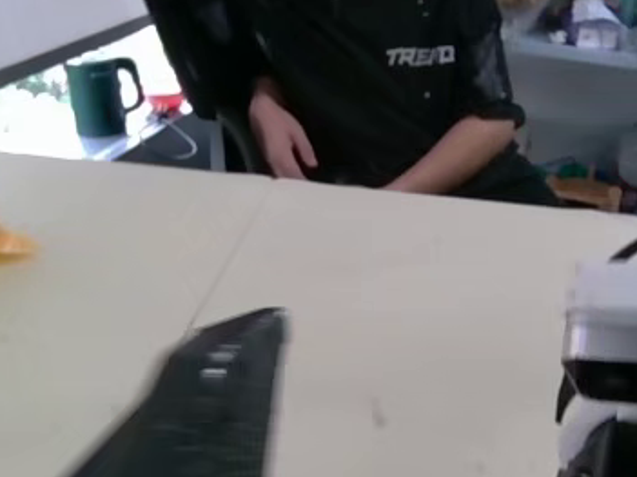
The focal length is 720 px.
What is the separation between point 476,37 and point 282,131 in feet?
1.040

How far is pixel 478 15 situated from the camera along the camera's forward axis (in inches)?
40.29

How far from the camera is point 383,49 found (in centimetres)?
102.0

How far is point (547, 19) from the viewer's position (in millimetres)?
1519

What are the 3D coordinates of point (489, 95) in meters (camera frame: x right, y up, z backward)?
(0.254, 0.213, -1.055)

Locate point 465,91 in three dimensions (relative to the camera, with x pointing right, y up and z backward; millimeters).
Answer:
(219, 217, -1056)

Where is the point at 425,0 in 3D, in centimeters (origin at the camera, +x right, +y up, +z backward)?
(15.0, 33.0, -100.3)

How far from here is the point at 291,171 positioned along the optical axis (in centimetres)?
110.4

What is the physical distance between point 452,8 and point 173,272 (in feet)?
2.072

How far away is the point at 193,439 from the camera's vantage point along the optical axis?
0.072 meters

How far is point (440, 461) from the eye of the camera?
0.403 m

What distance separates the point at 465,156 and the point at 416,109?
0.336ft

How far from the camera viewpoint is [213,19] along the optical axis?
1067 mm

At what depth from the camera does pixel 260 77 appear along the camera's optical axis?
1.134 m

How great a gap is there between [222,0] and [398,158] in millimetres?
341

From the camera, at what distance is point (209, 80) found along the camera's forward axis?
108.7 cm

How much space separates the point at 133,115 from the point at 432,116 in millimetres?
831

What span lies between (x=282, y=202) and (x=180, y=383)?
625mm
